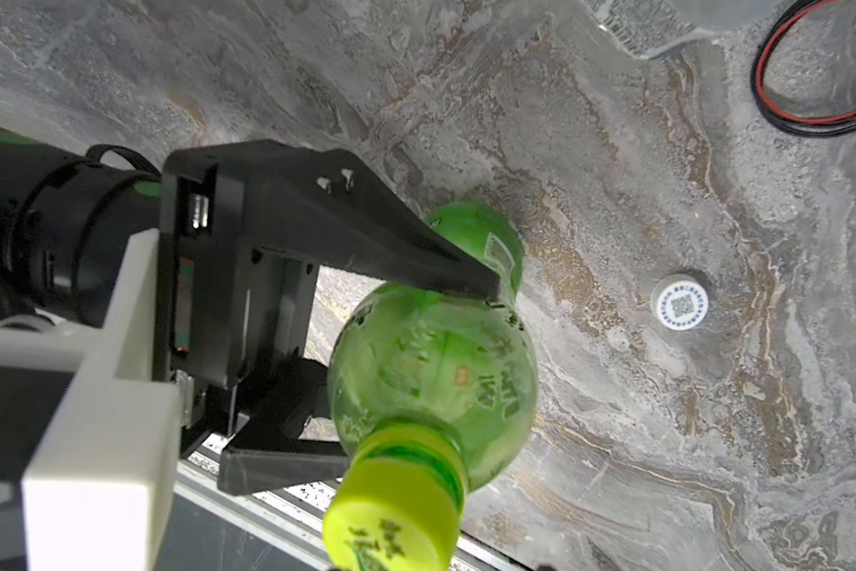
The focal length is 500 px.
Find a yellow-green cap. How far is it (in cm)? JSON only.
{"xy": [389, 533], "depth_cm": 10.5}
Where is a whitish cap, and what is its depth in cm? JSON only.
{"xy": [680, 303], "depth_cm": 30.3}
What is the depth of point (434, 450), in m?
0.120
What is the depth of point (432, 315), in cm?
14.7
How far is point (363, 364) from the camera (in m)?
0.144
